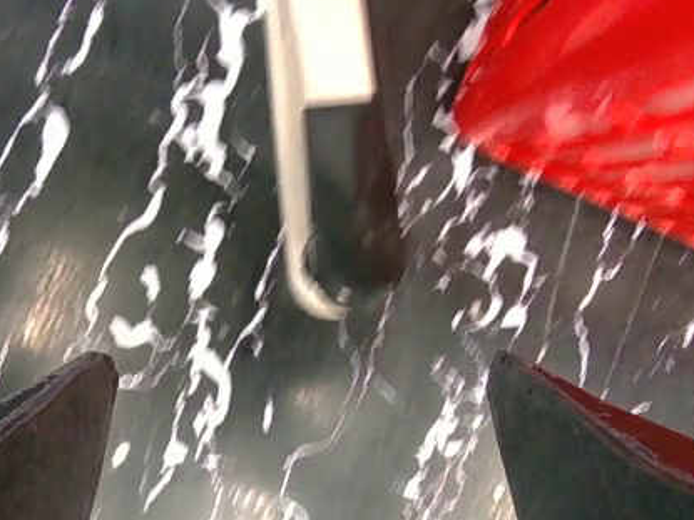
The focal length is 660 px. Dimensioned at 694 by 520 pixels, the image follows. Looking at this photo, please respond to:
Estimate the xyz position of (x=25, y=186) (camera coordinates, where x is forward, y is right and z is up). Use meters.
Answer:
(0.241, -0.121, 0.028)

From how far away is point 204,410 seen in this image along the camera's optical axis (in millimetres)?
254

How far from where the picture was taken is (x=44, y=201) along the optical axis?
0.242m

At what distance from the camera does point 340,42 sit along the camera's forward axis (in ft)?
0.698

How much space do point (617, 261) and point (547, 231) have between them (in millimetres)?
34

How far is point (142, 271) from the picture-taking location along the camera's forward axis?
24.9 centimetres

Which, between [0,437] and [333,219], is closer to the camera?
[0,437]

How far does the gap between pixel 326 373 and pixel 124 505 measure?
9.5 centimetres

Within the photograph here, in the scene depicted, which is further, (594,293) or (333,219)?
(594,293)

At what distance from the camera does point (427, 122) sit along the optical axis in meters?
0.266

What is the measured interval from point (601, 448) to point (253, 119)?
195 mm

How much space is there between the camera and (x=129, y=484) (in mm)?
249

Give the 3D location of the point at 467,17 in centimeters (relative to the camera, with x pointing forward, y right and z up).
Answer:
(26.7, 4.8, 9.6)

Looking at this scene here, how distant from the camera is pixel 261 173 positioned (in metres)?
0.256

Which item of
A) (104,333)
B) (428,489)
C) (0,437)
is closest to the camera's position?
(0,437)

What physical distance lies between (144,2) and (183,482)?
0.186m

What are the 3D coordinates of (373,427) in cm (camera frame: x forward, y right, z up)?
(26.5, 1.1, -6.8)

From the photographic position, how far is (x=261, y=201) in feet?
0.841

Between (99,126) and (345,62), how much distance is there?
10.0cm

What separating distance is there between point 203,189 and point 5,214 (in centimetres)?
7.5

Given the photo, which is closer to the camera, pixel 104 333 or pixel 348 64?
pixel 348 64

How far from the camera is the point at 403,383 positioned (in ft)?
0.874

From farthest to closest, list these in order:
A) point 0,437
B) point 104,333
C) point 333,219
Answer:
point 104,333 → point 333,219 → point 0,437
